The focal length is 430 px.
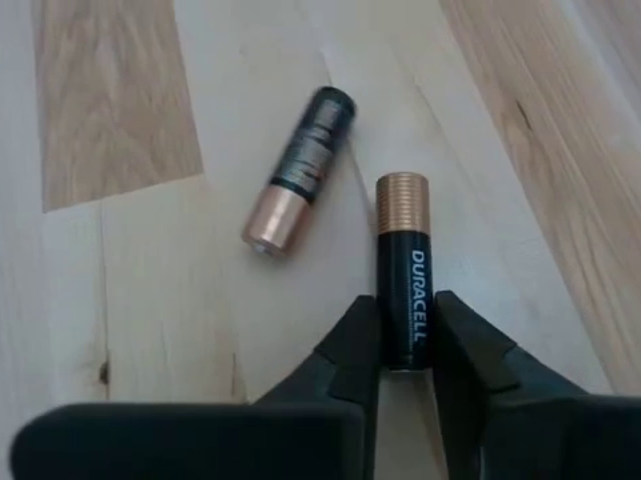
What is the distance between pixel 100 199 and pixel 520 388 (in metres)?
0.103

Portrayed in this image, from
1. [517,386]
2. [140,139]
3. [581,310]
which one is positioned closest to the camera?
[517,386]

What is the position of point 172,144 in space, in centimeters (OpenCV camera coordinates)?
(-3.8, -2.5, 11.4)

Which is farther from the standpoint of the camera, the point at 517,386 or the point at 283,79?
the point at 283,79

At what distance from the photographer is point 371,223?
10.4 centimetres

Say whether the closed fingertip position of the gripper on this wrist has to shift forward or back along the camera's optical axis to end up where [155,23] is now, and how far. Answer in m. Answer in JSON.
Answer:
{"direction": "forward", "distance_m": 0.018}

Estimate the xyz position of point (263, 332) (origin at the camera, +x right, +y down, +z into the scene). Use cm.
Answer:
(-1.3, 2.1, 9.9)

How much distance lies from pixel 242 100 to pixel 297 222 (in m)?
0.040

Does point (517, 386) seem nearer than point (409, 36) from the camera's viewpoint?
Yes

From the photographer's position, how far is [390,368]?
8.9 centimetres

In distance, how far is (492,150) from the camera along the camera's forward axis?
108 millimetres

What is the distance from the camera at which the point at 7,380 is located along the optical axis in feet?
0.329

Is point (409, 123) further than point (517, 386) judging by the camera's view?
Yes

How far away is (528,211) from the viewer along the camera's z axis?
0.102 metres

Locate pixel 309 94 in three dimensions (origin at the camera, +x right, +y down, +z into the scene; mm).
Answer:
(-3, -39, 116)

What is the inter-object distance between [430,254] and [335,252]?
0.022m

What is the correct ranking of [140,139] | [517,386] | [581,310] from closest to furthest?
[517,386]
[581,310]
[140,139]

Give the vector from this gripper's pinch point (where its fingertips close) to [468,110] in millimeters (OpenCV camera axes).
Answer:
(20, -54, 4)

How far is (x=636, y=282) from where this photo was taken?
96 mm

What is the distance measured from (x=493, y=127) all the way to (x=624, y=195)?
0.037 meters

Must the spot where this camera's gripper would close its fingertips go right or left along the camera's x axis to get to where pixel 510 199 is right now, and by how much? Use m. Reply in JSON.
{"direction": "right", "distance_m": 0.028}

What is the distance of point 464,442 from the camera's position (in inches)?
2.65

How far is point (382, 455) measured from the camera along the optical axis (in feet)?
0.294

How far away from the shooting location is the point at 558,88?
0.366ft

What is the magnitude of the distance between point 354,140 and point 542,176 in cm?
4.9

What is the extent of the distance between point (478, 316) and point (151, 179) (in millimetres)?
85

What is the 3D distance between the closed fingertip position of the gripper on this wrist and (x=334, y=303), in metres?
0.018
